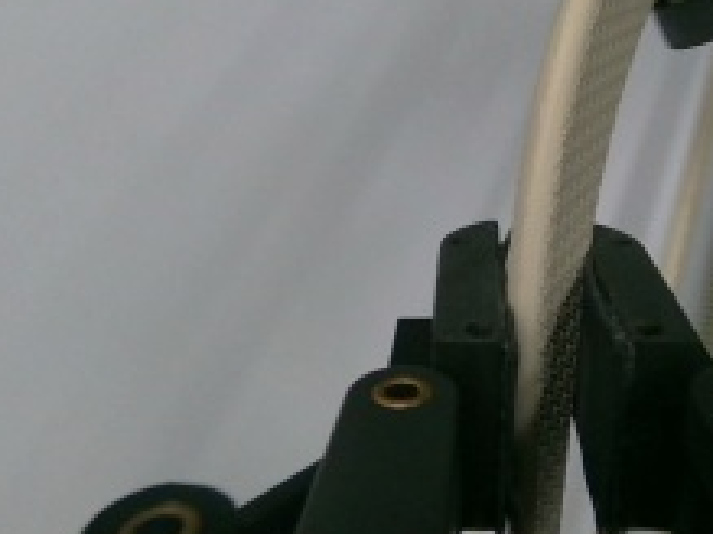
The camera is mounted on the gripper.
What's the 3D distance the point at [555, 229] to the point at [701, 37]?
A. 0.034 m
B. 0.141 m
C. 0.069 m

C.

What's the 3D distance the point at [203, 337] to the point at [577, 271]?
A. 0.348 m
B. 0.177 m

B.

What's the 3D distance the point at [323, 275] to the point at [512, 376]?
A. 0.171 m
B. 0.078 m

A.

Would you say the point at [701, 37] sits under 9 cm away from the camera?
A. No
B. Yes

A.

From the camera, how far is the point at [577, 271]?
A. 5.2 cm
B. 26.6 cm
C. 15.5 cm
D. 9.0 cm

D.

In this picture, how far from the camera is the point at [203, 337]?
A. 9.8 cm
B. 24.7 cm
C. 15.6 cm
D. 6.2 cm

B.

